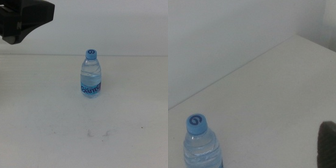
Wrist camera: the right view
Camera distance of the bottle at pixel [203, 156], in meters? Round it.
It's roughly 0.43 m from the lens.
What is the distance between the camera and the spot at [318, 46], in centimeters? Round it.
I'd say 89 cm.
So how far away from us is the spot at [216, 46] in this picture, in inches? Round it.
It's about 26 in away.
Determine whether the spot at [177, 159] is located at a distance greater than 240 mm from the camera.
yes
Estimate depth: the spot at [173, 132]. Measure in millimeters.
Close to 641 mm.
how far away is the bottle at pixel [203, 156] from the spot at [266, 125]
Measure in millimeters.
About 247 mm.
